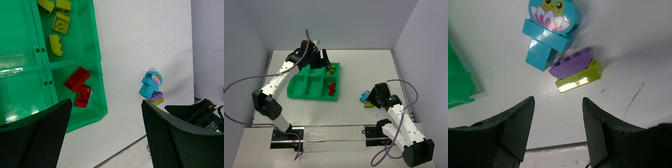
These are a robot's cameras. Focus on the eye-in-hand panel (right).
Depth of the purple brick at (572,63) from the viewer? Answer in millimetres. Approx. 179 mm
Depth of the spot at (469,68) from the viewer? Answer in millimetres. Approx. 294 mm
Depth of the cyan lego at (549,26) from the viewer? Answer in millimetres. Approx. 171 mm
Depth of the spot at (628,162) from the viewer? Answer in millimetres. Approx. 52 mm
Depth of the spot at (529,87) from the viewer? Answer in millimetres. Approx. 260 mm
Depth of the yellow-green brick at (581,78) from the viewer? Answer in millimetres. Approx. 185 mm
